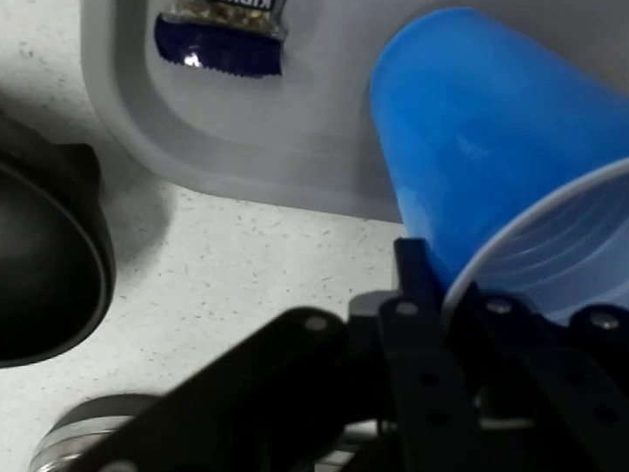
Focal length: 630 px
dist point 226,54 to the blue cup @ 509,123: 0.11 meters.
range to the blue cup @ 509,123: 0.15 meters.
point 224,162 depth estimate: 0.26 meters.
